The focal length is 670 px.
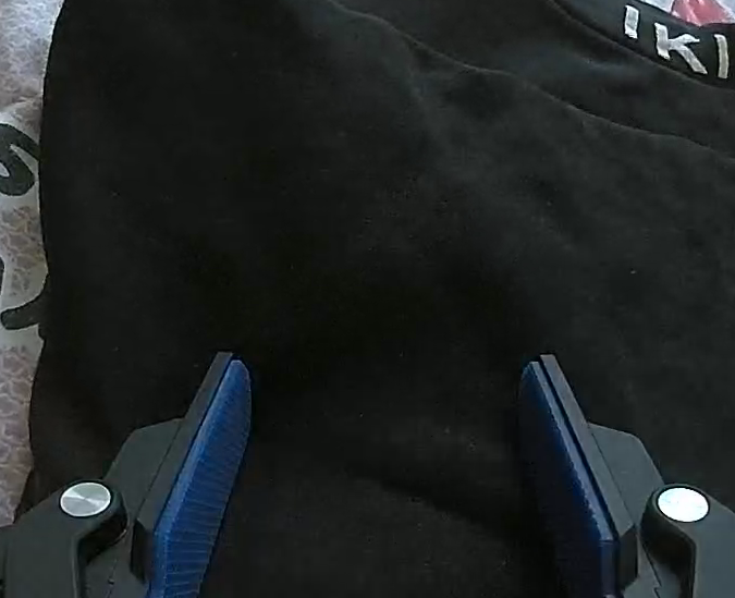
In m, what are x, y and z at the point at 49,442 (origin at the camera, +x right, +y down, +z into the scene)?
(-0.053, 0.025, 0.102)

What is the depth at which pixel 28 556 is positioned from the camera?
6.7 centimetres

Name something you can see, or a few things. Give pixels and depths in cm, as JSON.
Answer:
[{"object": "black sweater", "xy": [381, 172], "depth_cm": 12.7}]

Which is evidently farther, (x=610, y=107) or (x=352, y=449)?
(x=610, y=107)

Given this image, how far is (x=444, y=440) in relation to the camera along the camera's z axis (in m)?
0.11

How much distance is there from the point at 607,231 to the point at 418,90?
53mm

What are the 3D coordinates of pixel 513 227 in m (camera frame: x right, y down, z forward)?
(0.029, -0.014, 0.132)

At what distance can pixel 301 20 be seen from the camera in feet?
0.45

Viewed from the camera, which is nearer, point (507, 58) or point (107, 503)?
point (107, 503)

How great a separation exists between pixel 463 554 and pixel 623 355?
0.06 meters

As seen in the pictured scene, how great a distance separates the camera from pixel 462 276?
123 millimetres

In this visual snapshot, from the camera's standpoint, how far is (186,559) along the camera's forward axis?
79 millimetres

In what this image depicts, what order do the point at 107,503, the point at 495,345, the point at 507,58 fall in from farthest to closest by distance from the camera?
the point at 507,58, the point at 495,345, the point at 107,503

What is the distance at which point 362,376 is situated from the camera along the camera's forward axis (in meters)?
0.11

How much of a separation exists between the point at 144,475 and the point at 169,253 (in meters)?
0.05

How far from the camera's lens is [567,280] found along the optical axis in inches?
5.21

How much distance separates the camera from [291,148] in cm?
12.5

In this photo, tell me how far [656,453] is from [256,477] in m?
0.08
